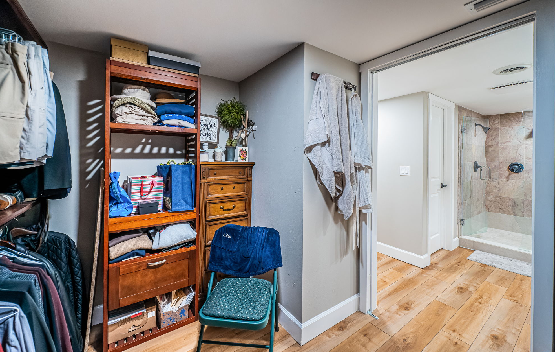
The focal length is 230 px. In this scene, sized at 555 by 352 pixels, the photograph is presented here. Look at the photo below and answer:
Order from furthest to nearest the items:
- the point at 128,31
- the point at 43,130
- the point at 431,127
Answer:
the point at 431,127
the point at 128,31
the point at 43,130

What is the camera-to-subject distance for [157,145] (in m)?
2.18

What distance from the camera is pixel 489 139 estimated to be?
2.18 m

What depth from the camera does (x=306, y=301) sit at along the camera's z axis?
1833mm

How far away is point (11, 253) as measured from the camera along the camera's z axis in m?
1.20

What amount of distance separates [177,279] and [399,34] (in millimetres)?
2500

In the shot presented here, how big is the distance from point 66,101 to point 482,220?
404 cm

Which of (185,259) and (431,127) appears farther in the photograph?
(431,127)

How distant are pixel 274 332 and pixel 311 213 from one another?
1050mm

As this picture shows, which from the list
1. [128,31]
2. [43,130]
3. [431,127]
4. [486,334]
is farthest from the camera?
[431,127]

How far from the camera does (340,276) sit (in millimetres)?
2068

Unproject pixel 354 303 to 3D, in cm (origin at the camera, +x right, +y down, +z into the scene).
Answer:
(71, 117, 217)

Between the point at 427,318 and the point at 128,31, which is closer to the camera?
the point at 128,31

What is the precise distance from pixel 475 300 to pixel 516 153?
4.92 feet

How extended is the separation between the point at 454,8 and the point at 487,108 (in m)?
1.62

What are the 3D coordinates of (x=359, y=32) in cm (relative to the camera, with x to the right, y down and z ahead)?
(57, -99, 163)

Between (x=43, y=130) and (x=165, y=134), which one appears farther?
(x=165, y=134)

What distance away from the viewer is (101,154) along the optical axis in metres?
1.95

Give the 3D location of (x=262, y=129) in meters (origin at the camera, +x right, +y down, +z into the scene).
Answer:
(-0.15, -0.45, 2.27)

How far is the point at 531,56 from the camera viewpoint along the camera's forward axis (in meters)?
1.96

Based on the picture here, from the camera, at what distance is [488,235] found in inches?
98.6

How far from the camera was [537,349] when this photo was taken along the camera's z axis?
126 cm

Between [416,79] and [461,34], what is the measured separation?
40.7 inches
